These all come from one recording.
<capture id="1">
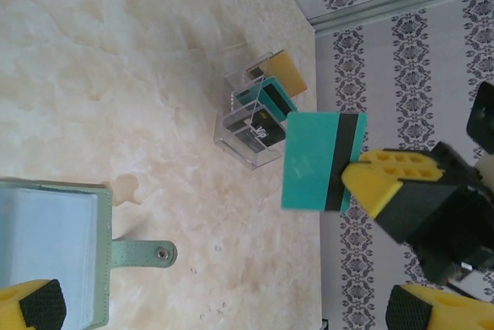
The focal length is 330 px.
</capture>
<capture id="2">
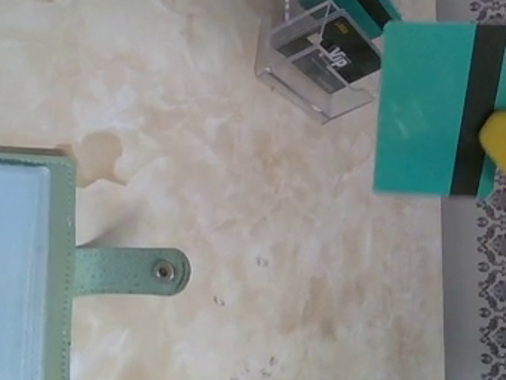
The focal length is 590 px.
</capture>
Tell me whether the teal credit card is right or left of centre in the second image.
Right

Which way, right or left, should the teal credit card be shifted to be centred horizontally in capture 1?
Left

